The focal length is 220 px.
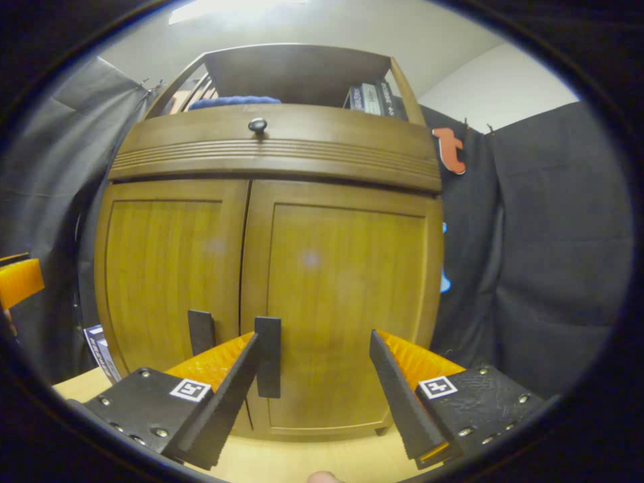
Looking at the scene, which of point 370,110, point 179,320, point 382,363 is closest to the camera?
point 382,363

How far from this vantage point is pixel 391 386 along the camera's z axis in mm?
90

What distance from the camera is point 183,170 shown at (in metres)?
0.245

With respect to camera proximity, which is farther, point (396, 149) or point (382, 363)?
point (396, 149)

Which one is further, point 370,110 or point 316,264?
point 370,110

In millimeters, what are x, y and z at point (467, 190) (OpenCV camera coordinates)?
(646, -261, 778)

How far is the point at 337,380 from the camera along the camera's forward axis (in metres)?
0.250

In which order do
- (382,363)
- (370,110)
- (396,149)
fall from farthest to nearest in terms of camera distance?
1. (370,110)
2. (396,149)
3. (382,363)

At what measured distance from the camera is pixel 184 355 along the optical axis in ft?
0.747

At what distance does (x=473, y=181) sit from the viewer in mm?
791

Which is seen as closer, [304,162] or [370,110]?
[304,162]

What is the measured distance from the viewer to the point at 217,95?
56.3 cm

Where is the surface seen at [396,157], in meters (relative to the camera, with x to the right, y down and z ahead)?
(0.112, -0.143, 0.289)

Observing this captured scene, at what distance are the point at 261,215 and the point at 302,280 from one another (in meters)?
0.104

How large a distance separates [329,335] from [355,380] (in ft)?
0.334

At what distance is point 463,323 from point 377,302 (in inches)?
30.12

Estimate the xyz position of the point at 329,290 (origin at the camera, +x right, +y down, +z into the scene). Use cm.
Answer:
(1.0, 6.8, 26.0)

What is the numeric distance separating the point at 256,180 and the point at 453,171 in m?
0.882

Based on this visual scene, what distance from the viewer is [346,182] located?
28.1cm

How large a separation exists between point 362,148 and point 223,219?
0.224 meters

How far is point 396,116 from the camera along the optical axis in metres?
0.412

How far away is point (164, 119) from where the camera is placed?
0.250 m

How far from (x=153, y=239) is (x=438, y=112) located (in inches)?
52.16
